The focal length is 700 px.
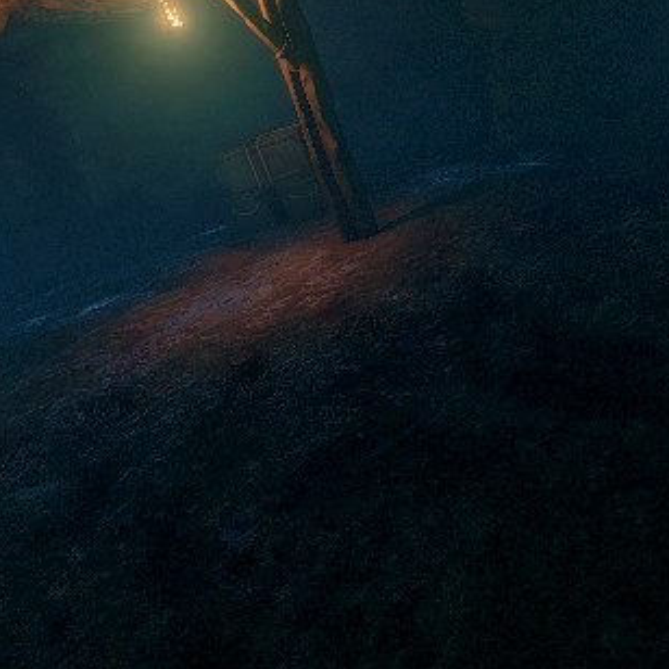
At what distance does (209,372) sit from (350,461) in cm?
291

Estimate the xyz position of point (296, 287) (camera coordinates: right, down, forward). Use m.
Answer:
(-0.49, -0.61, 8.79)

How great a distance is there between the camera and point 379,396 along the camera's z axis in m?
5.24

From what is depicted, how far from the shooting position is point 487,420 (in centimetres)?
448

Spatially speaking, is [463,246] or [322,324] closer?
[322,324]

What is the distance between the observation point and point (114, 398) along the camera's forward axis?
7.33m

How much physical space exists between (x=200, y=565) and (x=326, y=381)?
204 centimetres

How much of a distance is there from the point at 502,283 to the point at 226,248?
7.17 metres

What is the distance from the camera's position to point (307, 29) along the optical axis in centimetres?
912

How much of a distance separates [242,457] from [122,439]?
1.73 meters

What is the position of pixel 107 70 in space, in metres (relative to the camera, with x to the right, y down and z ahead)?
(-5.27, -6.13, 15.54)

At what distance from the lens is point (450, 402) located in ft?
16.0

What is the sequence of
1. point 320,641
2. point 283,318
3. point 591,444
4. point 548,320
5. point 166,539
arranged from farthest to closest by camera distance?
point 283,318 > point 548,320 > point 166,539 > point 591,444 > point 320,641

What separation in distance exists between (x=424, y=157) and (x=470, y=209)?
19.2 ft

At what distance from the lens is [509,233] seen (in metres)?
7.71

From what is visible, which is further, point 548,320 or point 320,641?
point 548,320

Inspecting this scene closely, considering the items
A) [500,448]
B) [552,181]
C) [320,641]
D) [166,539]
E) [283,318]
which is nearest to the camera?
[320,641]

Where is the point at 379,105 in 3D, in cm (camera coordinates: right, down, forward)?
(100, -526, 1561)

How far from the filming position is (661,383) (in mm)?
4227

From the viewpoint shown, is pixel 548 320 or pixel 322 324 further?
pixel 322 324

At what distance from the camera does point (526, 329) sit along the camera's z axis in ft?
17.9

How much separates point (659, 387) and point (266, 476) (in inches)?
98.0

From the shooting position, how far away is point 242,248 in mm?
12259
